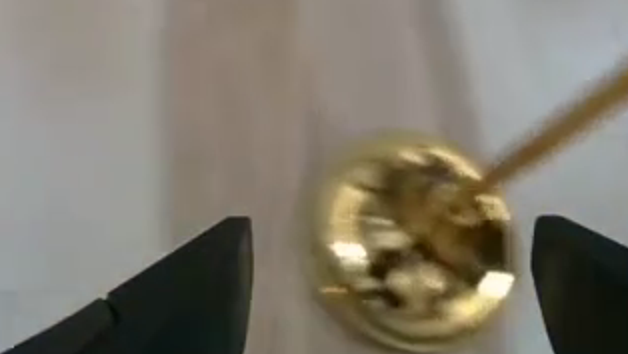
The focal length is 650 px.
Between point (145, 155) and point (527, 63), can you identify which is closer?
point (145, 155)

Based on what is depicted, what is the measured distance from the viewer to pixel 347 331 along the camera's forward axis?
179 mm

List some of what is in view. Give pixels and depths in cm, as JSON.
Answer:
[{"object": "stemmed brass holder", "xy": [417, 249], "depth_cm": 18.8}]

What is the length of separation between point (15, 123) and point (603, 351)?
5.97 inches

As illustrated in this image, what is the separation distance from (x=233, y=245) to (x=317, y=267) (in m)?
0.09

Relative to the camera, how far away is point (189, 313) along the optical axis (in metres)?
0.08

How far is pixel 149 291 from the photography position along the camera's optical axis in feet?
0.26

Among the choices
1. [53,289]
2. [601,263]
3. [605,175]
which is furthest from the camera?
[605,175]

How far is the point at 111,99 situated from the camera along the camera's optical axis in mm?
183

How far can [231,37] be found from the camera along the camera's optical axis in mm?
201

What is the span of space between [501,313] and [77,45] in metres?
0.15

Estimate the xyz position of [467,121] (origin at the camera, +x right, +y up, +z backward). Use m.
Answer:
(0.052, 0.019, -0.216)

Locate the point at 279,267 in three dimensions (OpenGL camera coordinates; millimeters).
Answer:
(-9, -25, -180)

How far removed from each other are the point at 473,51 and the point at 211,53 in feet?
0.31

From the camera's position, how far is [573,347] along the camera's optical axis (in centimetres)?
9.2

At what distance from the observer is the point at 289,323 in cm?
17.6

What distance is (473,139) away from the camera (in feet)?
0.70

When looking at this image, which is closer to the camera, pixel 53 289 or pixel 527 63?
pixel 53 289
